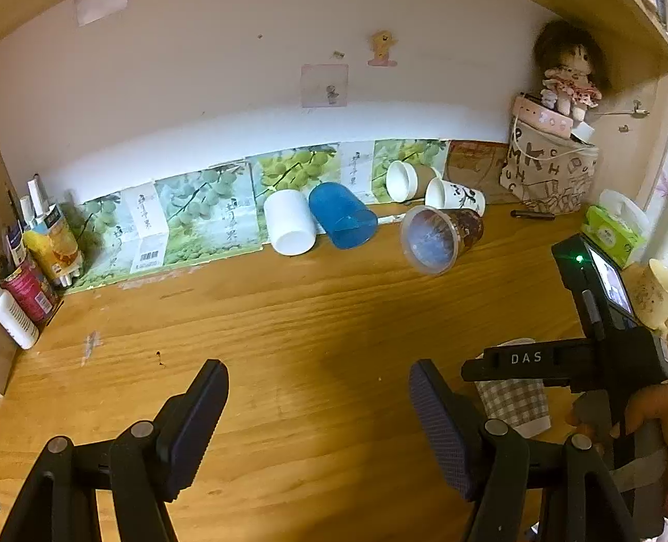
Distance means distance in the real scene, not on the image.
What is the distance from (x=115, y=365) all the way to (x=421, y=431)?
336 mm

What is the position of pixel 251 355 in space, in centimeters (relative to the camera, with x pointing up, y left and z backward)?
(-8.8, 8.6, -31.5)

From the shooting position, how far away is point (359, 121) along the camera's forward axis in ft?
1.550

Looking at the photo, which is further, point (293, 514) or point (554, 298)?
point (554, 298)

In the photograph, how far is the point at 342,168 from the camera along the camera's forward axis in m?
0.520

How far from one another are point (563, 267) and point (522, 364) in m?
0.072

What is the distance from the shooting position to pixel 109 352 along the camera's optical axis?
1.002 ft

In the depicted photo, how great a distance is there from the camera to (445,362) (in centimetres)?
30.9

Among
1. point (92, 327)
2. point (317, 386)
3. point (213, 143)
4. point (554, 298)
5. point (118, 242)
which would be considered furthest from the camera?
point (118, 242)

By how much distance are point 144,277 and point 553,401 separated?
54.9 centimetres

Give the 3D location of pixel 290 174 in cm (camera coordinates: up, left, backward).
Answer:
(15.9, 7.0, -50.1)

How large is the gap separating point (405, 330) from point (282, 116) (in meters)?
0.348

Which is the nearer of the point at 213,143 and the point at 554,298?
the point at 554,298

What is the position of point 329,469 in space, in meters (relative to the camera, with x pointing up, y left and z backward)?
(-0.166, 0.002, -0.229)

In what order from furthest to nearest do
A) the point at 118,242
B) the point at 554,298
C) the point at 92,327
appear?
the point at 118,242
the point at 554,298
the point at 92,327

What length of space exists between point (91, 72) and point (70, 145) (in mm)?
121

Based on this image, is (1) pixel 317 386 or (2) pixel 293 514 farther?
(1) pixel 317 386

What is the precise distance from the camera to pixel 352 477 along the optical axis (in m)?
0.224

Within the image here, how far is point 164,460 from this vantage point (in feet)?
0.203

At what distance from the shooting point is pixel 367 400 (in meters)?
0.279

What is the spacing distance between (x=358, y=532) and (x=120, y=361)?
0.309 meters

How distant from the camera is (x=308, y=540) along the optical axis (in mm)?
181

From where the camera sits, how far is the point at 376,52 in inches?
15.84
